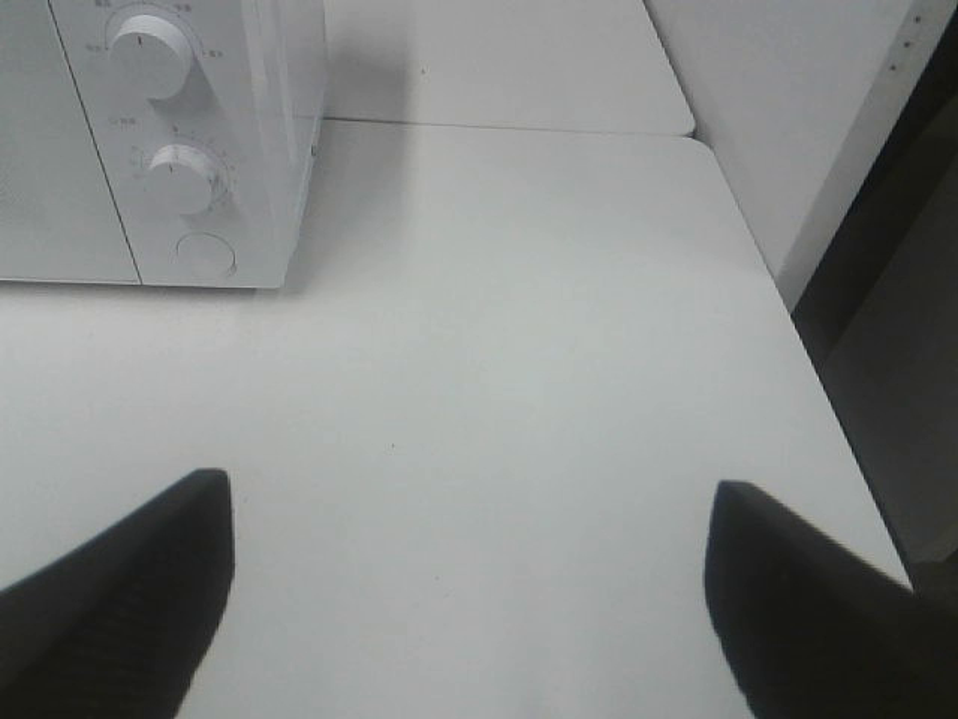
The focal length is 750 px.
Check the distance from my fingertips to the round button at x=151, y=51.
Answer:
The straight-line distance between the gripper tips and the round button at x=151, y=51 is 0.339 m.
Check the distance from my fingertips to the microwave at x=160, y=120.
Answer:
The straight-line distance between the gripper tips and the microwave at x=160, y=120 is 0.369 m.
